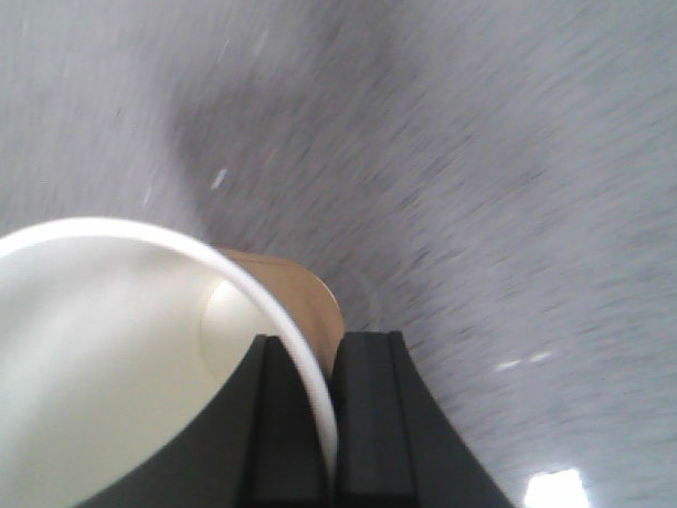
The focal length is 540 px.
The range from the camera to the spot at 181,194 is 11 inches.
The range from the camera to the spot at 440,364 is 10 inches.
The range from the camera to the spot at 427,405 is 3 inches.
